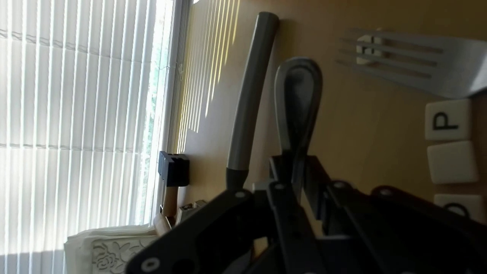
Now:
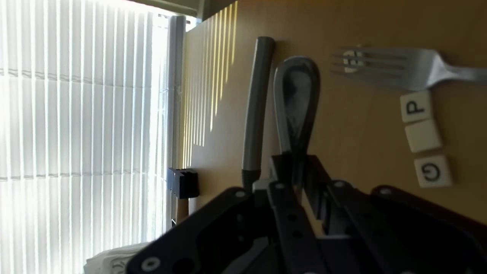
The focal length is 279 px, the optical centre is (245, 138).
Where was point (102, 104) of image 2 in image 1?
[97, 75]
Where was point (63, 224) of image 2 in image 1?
[49, 198]
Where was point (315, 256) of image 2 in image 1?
on the gripper
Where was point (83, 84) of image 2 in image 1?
[78, 52]
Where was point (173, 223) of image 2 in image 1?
[161, 208]
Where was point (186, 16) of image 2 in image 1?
out of view
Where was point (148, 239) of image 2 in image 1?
[136, 223]
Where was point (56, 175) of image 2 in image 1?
[44, 146]
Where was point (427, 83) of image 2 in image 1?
[470, 89]
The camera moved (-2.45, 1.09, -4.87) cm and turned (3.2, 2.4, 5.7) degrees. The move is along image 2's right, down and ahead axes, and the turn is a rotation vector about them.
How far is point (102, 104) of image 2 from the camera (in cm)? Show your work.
Same point in image 1: (97, 75)
Lens distortion: small
With the camera's turn undone = (97, 75) rotated by (-3.2, -2.4, -5.7) degrees = (78, 106)
Shift in x = 78 − 102 = -24 px
Pixels from centre = 78 − 245 = -167 px
Depth = (focal length × move right − pixels from centre × move ahead) / shift = (279 × (-2.45) − (-167) × (-4.87)) / (-24) = (-683.55 − 813.29) / (-24) = -1496.84 / (-24) = 62.4 cm
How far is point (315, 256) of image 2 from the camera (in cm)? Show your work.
Same point in image 1: it moves with the camera, so can't triangulate
Estimated depth ≈ 8.7 cm
